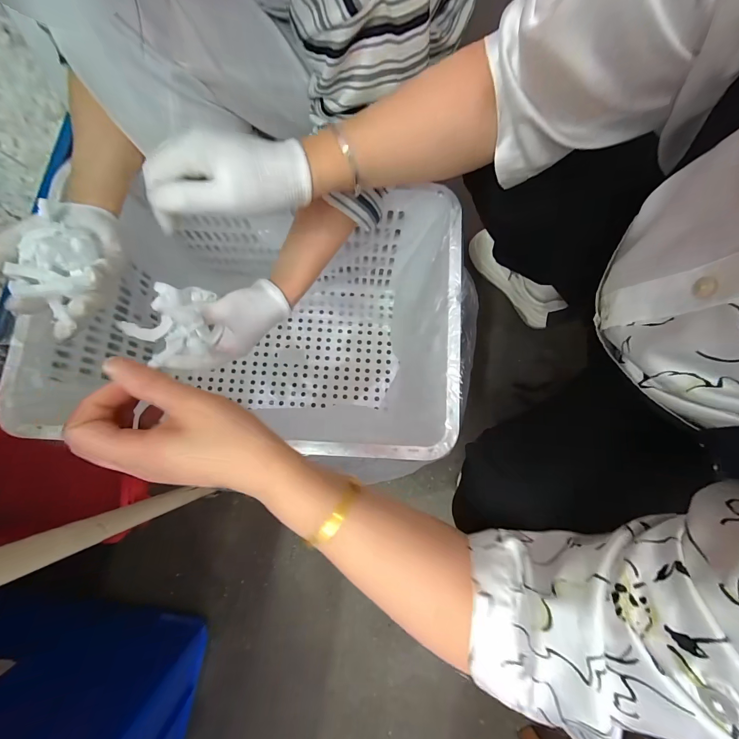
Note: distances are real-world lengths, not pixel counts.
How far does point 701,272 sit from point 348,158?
264 millimetres

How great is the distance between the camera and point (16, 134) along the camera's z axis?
660mm

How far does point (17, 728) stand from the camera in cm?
39.5

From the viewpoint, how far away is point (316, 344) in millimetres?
709

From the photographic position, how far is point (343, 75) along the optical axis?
0.31m

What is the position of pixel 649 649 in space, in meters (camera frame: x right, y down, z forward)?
(0.132, 0.133, 0.154)

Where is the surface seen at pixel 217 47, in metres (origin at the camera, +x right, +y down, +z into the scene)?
(-0.153, -0.323, 0.332)

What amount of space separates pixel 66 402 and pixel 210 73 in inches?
16.84

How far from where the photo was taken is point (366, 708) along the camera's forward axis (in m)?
0.59

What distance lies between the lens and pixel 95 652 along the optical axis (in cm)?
50.9

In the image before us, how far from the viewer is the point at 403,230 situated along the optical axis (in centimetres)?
52.9

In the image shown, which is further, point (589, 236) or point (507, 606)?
point (589, 236)

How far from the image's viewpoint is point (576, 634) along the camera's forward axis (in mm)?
174

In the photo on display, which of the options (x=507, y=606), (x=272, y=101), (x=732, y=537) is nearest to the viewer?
(x=732, y=537)

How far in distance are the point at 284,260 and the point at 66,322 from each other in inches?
9.07

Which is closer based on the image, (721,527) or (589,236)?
(721,527)

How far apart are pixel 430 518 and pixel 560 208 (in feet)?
1.75

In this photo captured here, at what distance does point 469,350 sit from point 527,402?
0.39m

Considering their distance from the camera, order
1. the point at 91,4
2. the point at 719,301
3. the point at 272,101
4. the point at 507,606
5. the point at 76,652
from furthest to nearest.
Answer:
1. the point at 76,652
2. the point at 272,101
3. the point at 91,4
4. the point at 507,606
5. the point at 719,301

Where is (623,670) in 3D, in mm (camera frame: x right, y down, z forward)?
(124, 148, 159)

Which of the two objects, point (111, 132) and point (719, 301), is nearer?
point (719, 301)

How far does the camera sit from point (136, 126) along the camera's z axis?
13.78 inches

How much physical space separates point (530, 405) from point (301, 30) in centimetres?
68.9
